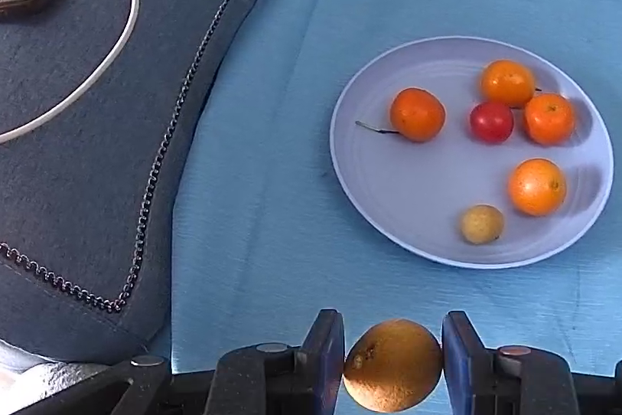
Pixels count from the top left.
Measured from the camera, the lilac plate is 37 cm away.
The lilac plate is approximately 19 cm in width.
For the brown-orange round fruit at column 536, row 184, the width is 4 cm.
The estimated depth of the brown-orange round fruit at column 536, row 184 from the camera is 35 cm.
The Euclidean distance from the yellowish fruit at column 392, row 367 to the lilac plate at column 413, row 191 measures 25 cm.
